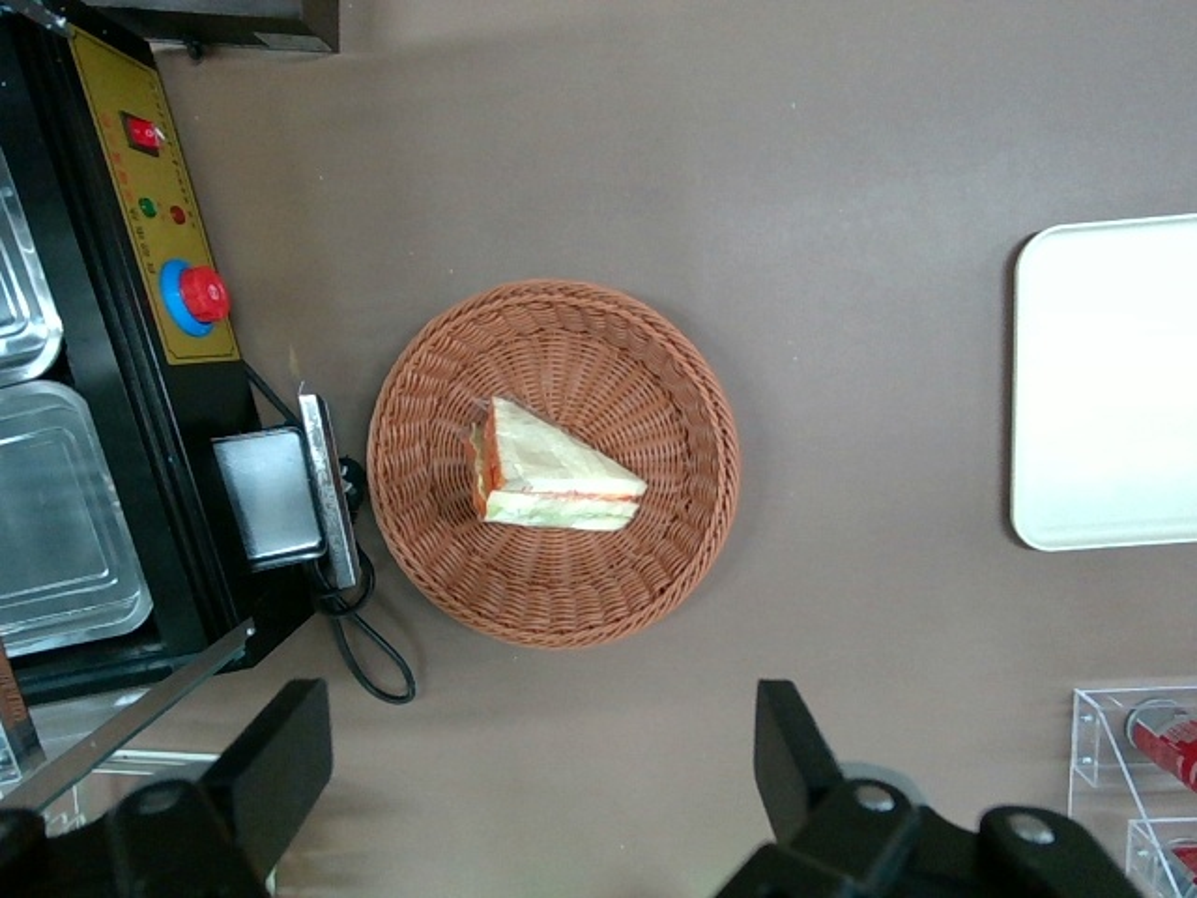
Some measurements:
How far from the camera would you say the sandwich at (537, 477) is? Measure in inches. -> approx. 19.9 in
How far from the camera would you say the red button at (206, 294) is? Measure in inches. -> approx. 21.0 in
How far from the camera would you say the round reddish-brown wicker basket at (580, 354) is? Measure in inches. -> approx. 23.1 in
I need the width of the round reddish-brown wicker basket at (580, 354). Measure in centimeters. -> approx. 28.9 cm
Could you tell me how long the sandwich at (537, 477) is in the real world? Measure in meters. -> approx. 0.136 m
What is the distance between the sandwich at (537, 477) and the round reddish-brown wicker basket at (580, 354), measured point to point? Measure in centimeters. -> approx. 13.0 cm
